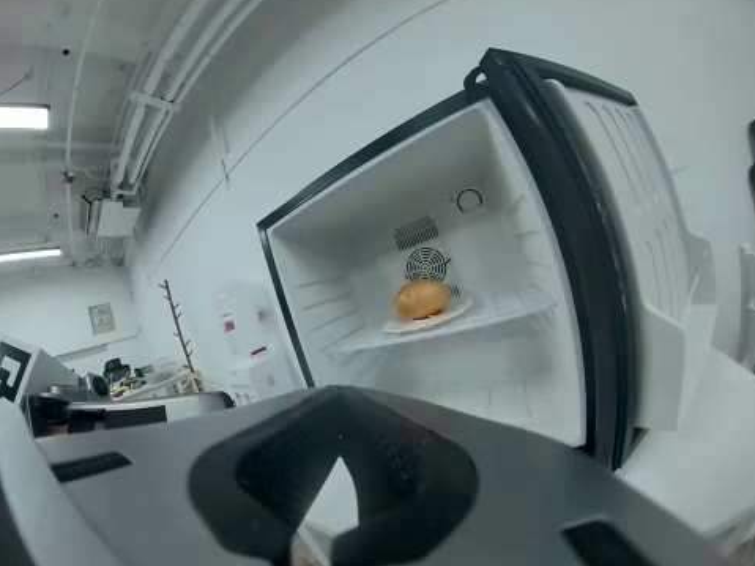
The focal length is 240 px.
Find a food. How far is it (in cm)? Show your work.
Location: (421, 298)
Edges: (396, 299), (450, 299)
Apparent size = 450 − 396 = 54 px
Actual size ≈ 8.7 cm
Depth = focal length × actual size / apparent size = 240 × 8.7 / 54 = 38.7 cm
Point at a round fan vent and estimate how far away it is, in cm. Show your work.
Location: (424, 265)
Edges: (407, 263), (447, 265)
Apparent size = √((447 − 407)² + (265 − 263)²) = 40 px
Actual size ≈ 7.9 cm
Depth = focal length × actual size / apparent size = 240 × 7.9 / 40 = 47.4 cm
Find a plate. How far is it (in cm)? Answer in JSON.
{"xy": [393, 327], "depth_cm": 40.2}
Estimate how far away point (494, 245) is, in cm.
39.5
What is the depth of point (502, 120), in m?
0.20
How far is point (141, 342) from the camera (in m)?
3.40
